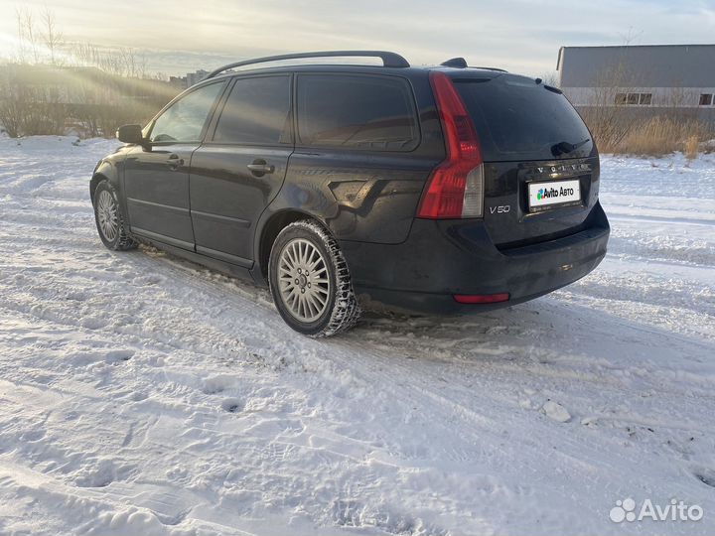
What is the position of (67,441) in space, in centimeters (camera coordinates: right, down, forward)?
(-125, 75, 235)

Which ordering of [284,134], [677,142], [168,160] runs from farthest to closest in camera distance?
[677,142] > [168,160] > [284,134]

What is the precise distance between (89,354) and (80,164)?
10.1m

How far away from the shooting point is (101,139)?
56.2ft

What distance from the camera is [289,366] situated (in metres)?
3.15

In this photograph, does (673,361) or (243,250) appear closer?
(673,361)

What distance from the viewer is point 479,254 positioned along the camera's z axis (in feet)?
9.39

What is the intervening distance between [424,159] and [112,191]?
12.2 feet

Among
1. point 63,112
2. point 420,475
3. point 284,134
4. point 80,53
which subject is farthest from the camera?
point 80,53

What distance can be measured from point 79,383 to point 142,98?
2144cm

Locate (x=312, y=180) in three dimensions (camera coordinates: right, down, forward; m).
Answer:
(-0.28, -0.54, 3.36)

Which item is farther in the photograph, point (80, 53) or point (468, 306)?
point (80, 53)

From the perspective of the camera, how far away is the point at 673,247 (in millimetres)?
5500

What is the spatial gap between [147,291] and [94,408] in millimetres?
1804

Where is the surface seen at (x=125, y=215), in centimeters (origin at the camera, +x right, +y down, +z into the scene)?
(-222, -50, 521)

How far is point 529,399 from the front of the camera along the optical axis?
112 inches

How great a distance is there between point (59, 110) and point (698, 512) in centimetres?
1971

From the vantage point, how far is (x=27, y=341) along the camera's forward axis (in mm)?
3275

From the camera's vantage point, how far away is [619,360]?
3250 mm

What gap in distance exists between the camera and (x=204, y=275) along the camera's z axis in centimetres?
479

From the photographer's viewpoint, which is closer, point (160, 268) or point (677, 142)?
point (160, 268)

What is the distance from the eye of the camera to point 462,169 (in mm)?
2814

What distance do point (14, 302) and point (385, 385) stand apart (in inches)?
111
